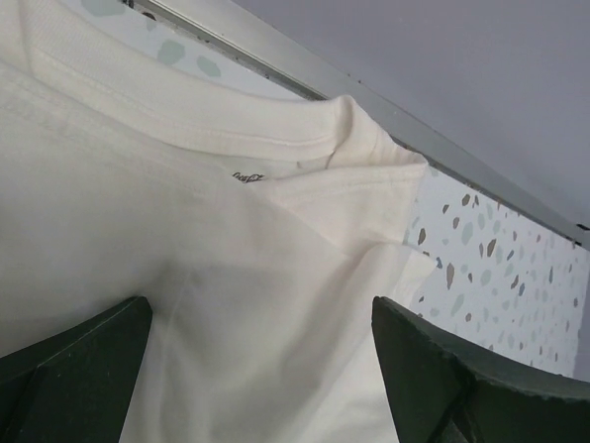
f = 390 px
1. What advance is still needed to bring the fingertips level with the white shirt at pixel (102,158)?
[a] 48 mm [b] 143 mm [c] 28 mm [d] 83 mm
[c] 28 mm
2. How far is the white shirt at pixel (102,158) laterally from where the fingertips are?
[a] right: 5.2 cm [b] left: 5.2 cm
[b] left: 5.2 cm
